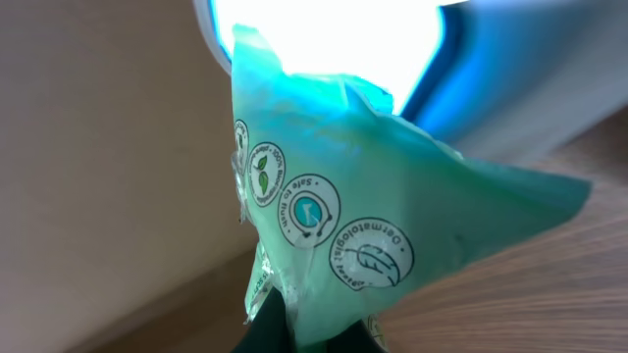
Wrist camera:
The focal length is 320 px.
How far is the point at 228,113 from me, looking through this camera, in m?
0.315 m.
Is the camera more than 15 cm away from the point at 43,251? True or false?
True.
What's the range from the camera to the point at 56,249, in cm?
35.7 cm.
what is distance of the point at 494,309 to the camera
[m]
0.194 m.
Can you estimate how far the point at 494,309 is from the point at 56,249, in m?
0.433 m.
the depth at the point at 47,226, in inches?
12.4 in.
